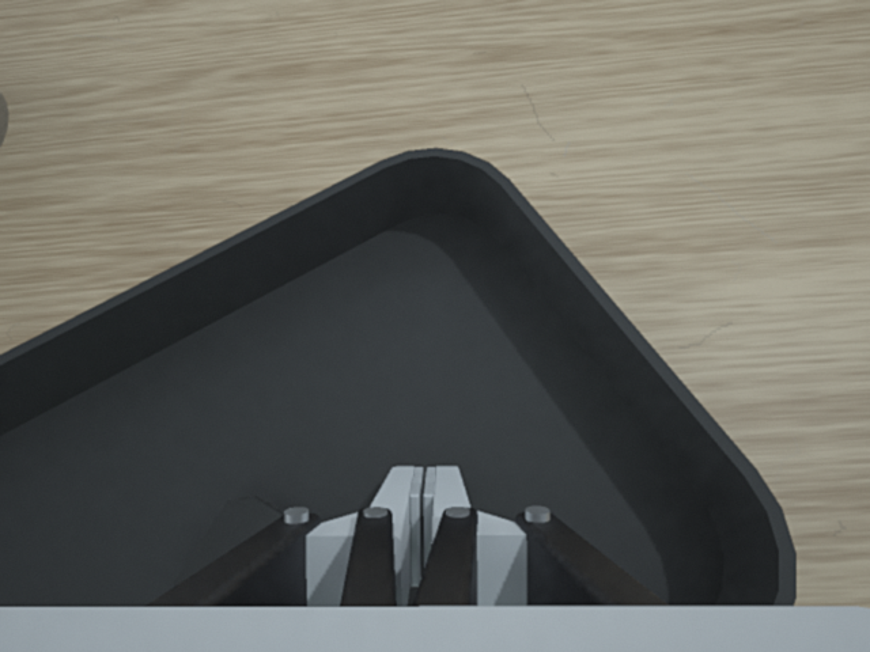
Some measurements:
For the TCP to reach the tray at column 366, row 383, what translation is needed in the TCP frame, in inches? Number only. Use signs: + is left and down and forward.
(0.8, -1.2, 0.9)
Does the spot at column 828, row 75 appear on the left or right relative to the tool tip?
right
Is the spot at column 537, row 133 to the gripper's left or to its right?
right
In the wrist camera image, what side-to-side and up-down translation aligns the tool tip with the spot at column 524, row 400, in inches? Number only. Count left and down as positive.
(-1.1, -1.0)
